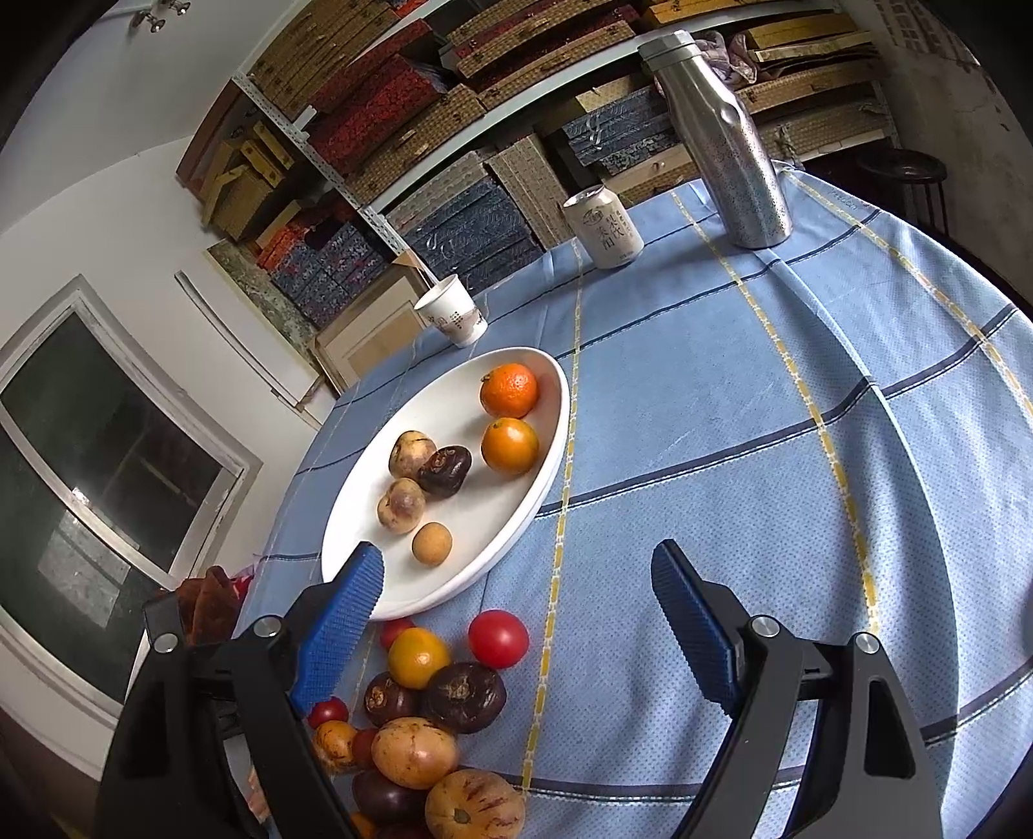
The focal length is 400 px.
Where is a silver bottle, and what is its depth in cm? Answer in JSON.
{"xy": [766, 217], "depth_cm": 25.9}
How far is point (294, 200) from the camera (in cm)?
126.7
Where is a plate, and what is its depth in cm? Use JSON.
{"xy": [485, 517], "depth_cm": 26.5}
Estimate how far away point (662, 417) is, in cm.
23.8
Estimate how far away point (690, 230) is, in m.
0.379
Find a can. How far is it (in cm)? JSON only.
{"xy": [600, 222], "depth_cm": 37.3}
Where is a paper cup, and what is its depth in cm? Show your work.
Position in the image: (446, 307)
Edges: (436, 327), (472, 301)
Apparent span = √((472 - 436)² + (327 - 301)²) = 44 px
Real span ≈ 5.8 cm
Depth = focal length · real span / apparent span = 400 · 5.8 / 44 = 52.7 cm
